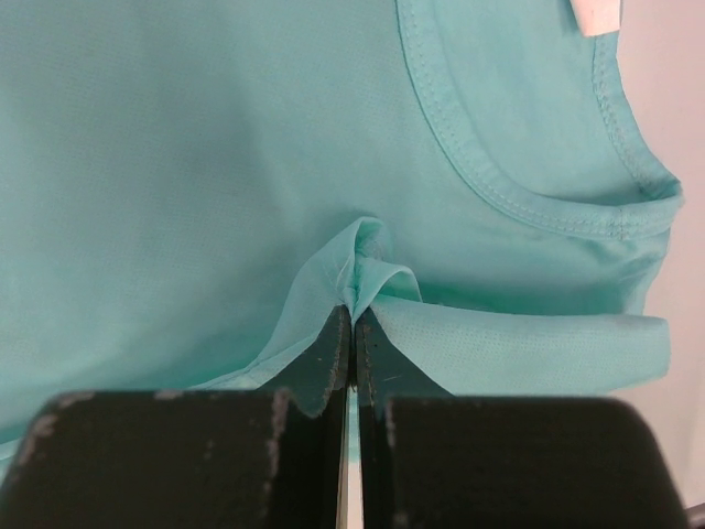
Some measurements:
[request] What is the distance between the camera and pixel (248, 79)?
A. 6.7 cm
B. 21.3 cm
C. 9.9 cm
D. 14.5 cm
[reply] D. 14.5 cm
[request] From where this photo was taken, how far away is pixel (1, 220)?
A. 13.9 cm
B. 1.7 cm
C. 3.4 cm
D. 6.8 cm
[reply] A. 13.9 cm
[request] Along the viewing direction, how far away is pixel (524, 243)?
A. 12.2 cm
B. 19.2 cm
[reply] B. 19.2 cm
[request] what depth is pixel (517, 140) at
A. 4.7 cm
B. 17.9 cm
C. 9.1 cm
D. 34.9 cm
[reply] B. 17.9 cm
